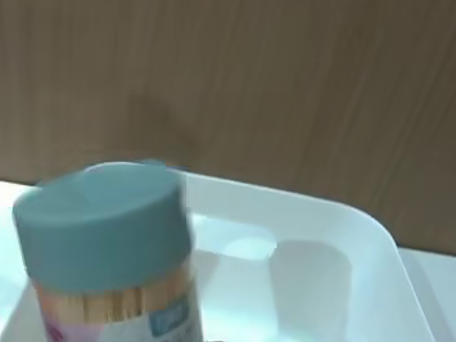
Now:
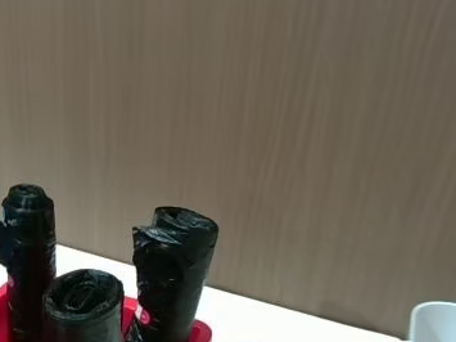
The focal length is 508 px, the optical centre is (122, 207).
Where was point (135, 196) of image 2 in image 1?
out of view
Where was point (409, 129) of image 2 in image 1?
out of view
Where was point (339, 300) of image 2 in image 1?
[64, 167]
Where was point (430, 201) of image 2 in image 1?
[130, 54]
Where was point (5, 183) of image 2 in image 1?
out of view
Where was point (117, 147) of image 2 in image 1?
out of view
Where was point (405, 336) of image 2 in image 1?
hidden
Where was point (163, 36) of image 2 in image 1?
out of view
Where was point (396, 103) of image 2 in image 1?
out of view
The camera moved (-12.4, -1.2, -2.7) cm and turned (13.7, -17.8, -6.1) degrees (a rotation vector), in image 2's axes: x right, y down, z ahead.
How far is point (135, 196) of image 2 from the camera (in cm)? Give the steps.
In image 1: out of view, so can't triangulate
Depth by eye ≈ 57.0 cm
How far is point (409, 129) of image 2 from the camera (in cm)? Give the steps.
In image 1: out of view, so can't triangulate
Depth by eye ≈ 42.3 cm
